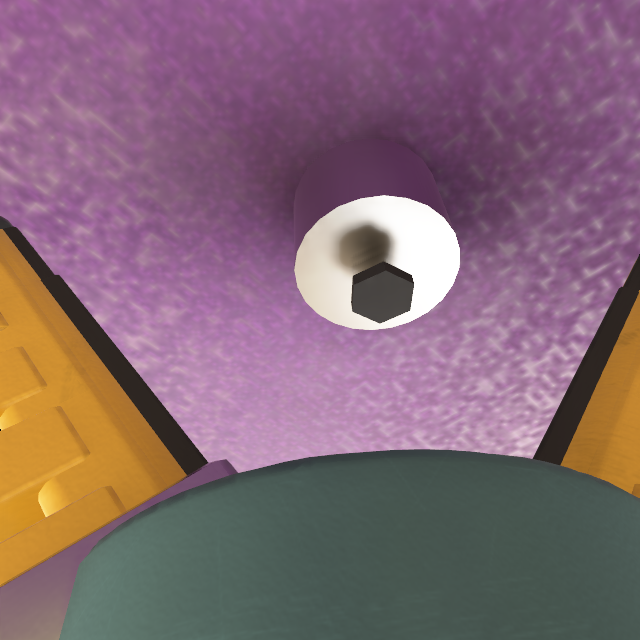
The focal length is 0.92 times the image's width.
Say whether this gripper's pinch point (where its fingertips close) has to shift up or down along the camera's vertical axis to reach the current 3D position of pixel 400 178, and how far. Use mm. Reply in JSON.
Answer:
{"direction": "up", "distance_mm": 23}

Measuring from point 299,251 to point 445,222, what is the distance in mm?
31

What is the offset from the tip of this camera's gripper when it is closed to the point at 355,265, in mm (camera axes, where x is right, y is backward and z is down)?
(4, -10, -5)

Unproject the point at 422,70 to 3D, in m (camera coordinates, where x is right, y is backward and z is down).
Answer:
(0.022, -0.127, -0.053)

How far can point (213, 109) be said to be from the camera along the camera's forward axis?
13.1 cm

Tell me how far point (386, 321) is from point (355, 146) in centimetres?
4.1

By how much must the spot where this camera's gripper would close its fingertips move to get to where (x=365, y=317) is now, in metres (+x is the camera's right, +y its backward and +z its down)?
(0.007, -0.021, 0.006)

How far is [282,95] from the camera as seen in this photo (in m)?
0.130

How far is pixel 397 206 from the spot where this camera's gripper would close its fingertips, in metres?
0.020

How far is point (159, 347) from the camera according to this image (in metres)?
0.178

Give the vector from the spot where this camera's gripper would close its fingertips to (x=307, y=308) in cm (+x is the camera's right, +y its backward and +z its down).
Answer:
(-0.7, -5.2, 0.3)

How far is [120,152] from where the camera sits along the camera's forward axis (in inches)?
5.38

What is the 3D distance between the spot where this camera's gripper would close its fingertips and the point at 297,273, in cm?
1.4

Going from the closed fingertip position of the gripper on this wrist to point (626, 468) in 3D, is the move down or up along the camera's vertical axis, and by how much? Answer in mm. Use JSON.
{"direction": "down", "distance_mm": 24}

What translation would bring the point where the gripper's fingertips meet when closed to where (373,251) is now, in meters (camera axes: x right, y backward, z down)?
(0.008, -0.008, -0.008)

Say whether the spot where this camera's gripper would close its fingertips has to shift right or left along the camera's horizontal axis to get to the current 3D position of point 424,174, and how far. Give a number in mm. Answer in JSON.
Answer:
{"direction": "right", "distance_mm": 20}

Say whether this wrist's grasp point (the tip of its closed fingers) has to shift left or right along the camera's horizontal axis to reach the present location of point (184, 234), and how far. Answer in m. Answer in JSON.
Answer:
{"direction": "left", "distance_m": 0.038}

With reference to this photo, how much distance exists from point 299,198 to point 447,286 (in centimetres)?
4.0

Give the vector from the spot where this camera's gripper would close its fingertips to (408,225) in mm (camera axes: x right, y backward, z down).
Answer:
(15, -4, -13)

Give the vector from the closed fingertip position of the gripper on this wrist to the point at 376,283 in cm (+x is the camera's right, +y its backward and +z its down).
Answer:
(0.8, -0.1, -0.1)
